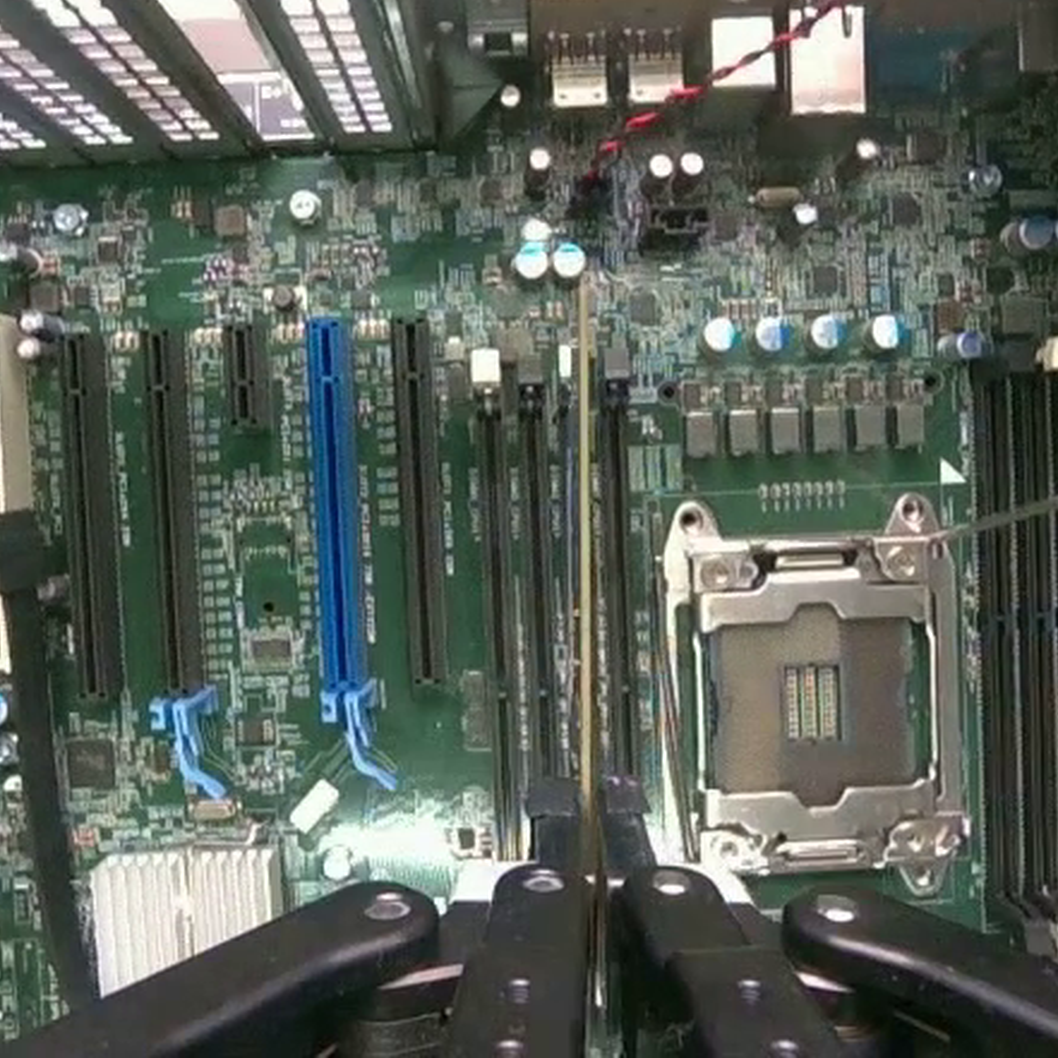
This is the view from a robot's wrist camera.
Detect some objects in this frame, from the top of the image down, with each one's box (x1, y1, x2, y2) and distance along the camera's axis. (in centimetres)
- black cable: [5, 590, 98, 1010], 22.8 cm
- silver heatsink: [89, 847, 283, 996], 23.2 cm

